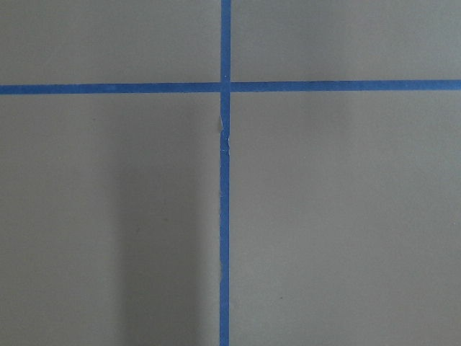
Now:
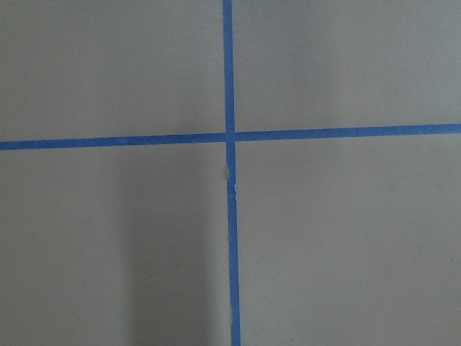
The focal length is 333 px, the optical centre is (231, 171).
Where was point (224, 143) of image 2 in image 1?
[218, 94]
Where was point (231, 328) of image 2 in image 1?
[220, 284]
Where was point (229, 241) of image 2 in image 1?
[221, 196]
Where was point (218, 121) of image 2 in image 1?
[213, 70]
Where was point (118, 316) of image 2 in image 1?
[106, 269]
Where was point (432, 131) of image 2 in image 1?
[440, 87]
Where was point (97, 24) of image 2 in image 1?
out of view
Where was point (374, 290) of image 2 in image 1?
[368, 251]
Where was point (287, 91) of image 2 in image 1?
[288, 39]
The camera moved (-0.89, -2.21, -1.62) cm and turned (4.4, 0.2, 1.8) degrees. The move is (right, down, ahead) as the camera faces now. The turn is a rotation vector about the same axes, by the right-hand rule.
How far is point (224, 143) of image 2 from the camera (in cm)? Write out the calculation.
Match in image 1: (218, 94)
Lens distortion: small
Without the rotation = (218, 94) rotated by (-4.4, -0.2, -1.8) degrees = (215, 121)
Parallax in y = 121 - 143 = -22 px
Pixels from centre = 121 - 171 = -50 px
Depth = (focal length * move down - pixels from centre * move ahead) / parallax = (333 * (-2.21) - (-50) * (-1.62)) / (-22) = (-735.93 - 81) / (-22) = -816.93 / (-22) = 37.1 cm
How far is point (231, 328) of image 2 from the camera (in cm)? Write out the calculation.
Match in image 1: (220, 284)
Lens distortion: small
Without the rotation = (220, 284) rotated by (-4.4, -0.2, -1.8) degrees = (223, 314)
Parallax in y = 314 - 328 = -14 px
Pixels from centre = 314 - 171 = 143 px
Depth = (focal length * move down - pixels from centre * move ahead) / parallax = (333 * (-2.21) - 143 * (-1.62)) / (-14) = (-735.93 - (-231.66)) / (-14) = -504.27 / (-14) = 36.0 cm
